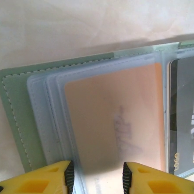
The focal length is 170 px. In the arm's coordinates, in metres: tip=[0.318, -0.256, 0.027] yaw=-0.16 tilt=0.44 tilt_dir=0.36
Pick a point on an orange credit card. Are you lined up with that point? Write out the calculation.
Orange credit card: at (114, 123)
Going straight down, the gripper lands at: (94, 162)
Offset right in the picture ≈ 0.012 m
Offset up in the picture ≈ 0.023 m
Picture right, in the arm's axes = (cos(yaw), sin(yaw)) = (cos(-0.16), sin(-0.16)) = (0.987, -0.159)
Picture up, in the arm's axes = (-sin(yaw), cos(yaw)) = (0.159, 0.987)
Move = offset right · picture right + offset up · picture up = 0.012 · (0.987, -0.159) + 0.023 · (0.159, 0.987) = (0.016, 0.021) m
Target = tip + move = (0.318, -0.256) + (0.016, 0.021) = (0.334, -0.235) m
Length of the move = √(0.016² + 0.021²) = 0.026 m
Lined up (within 0.02 m)? 0.026 ≥ 0.02, so no
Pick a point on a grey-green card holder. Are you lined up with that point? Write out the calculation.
Grey-green card holder: at (12, 100)
Going straight down, the gripper lands at: (94, 162)
Offset right in the picture ≈ -0.040 m
Offset up in the picture ≈ 0.038 m
Picture right, in the arm's axes = (cos(yaw), sin(yaw)) = (cos(-0.16), sin(-0.16)) = (0.987, -0.159)
Picture up, in the arm's axes = (-sin(yaw), cos(yaw)) = (0.159, 0.987)
Move = offset right · picture right + offset up · picture up = -0.040 · (0.987, -0.159) + 0.038 · (0.159, 0.987) = (-0.033, 0.044) m
Target = tip + move = (0.318, -0.256) + (-0.033, 0.044) = (0.285, -0.212) m
Length of the move = √((-0.033)² + 0.044²) = 0.055 m
Lined up (within 0.02 m)? 0.055 ≥ 0.02, so no
